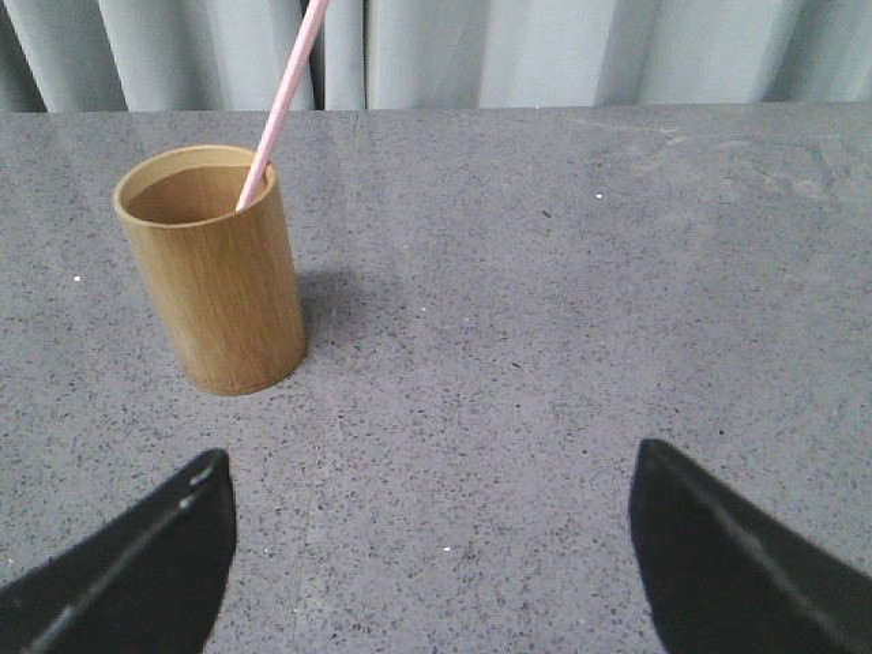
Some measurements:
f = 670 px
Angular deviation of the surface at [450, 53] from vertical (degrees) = 1
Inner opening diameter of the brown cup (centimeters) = 7
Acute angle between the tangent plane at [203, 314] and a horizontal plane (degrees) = 88
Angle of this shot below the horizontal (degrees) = 44
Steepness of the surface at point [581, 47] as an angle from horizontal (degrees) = 89
